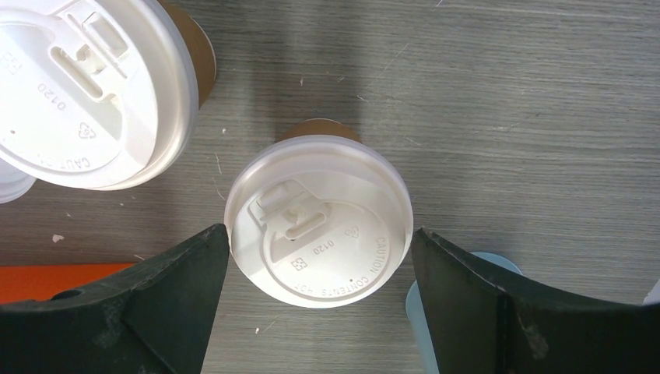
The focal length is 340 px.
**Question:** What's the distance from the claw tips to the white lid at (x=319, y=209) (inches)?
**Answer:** 0.6 inches

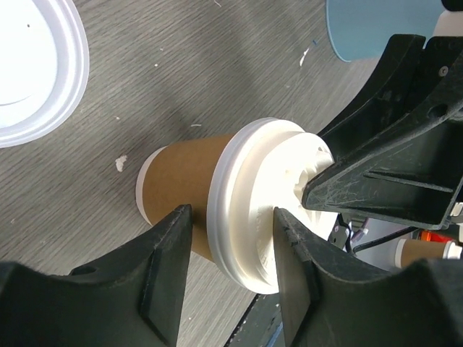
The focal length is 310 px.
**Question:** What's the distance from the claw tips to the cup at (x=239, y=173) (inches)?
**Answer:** 0.9 inches

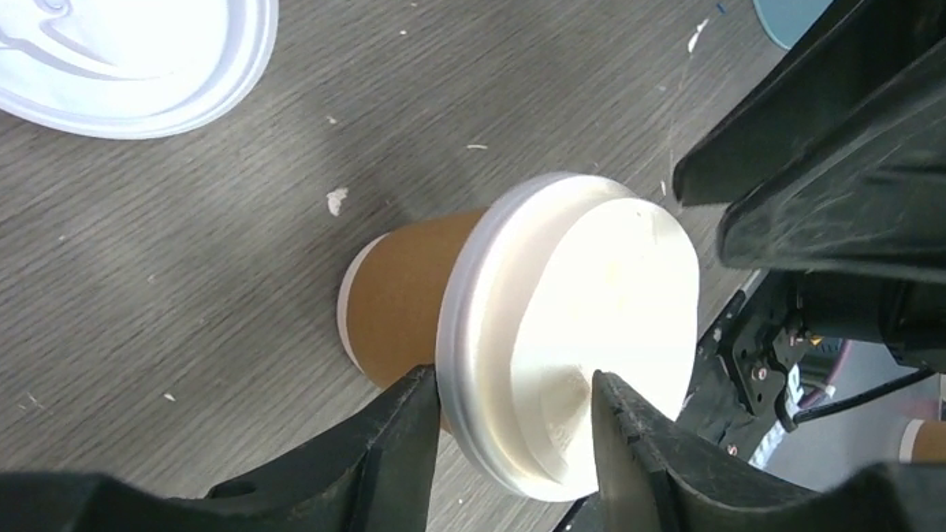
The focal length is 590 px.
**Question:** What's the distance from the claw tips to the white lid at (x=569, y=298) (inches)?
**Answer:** 1.0 inches

